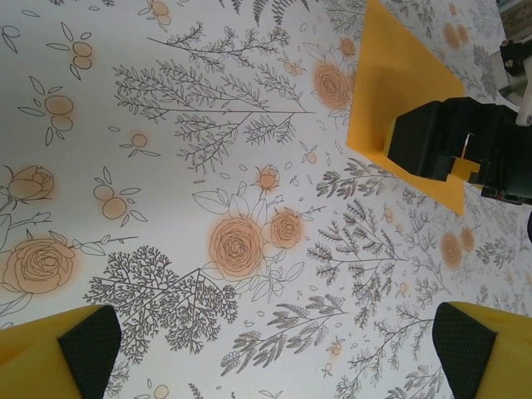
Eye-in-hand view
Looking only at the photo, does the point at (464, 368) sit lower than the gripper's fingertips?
Yes
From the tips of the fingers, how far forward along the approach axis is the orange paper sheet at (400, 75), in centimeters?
About 31.6 centimeters
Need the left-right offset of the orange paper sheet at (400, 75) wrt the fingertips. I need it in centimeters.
Right by 14.4 centimeters
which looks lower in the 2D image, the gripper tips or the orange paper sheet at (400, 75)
The gripper tips
